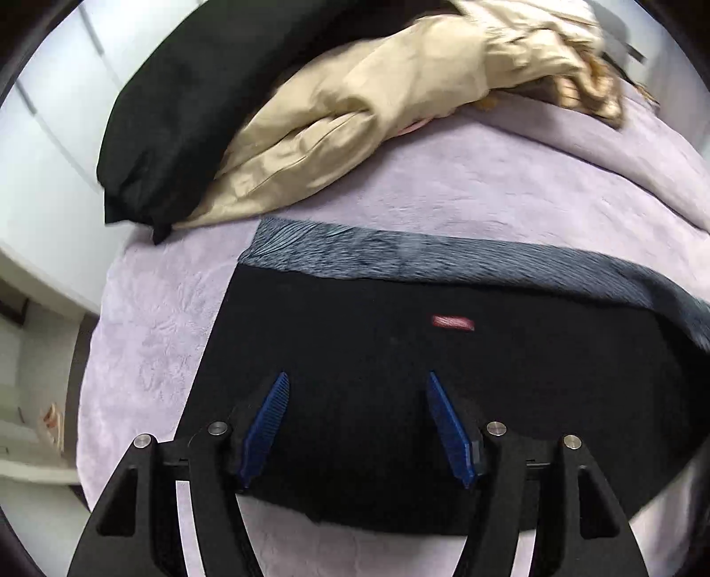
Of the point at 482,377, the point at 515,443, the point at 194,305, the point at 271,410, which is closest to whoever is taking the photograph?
the point at 515,443

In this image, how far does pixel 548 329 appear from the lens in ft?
0.454

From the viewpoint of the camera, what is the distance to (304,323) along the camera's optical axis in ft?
0.511

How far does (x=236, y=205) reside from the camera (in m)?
0.184

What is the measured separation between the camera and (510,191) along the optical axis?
183 mm

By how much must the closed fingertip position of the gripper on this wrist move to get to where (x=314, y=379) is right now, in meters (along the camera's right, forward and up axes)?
(-0.022, 0.009, -0.008)

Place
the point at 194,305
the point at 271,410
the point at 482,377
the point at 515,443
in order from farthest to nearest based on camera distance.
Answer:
the point at 194,305 → the point at 482,377 → the point at 271,410 → the point at 515,443

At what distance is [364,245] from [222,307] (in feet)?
0.335

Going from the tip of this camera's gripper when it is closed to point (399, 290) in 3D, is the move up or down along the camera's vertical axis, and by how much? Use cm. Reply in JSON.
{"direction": "up", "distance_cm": 4.0}

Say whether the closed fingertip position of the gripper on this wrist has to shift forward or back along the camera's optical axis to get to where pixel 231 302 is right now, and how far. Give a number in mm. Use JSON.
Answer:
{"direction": "forward", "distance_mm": 37}

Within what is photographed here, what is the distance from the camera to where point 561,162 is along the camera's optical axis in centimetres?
20.1

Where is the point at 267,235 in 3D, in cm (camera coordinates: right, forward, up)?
(-6.3, 18.6, 4.6)

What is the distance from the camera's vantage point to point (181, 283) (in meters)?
0.180

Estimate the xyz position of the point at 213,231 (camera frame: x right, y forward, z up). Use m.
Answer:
(-0.114, 0.194, 0.054)

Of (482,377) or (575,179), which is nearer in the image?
(482,377)

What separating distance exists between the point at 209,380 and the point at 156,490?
10.1 cm

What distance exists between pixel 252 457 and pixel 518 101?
14.96 inches

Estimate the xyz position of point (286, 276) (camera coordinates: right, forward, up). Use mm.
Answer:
(-44, 171, 14)

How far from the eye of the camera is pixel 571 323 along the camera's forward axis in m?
0.137

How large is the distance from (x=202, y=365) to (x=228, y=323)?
32 mm

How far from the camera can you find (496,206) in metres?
0.178

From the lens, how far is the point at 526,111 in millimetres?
209

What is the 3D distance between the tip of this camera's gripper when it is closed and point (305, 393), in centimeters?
3.0

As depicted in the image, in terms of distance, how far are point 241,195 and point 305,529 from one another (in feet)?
0.725

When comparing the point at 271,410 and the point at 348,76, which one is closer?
the point at 271,410

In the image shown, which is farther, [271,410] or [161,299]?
[161,299]

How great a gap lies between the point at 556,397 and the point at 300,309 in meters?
0.163
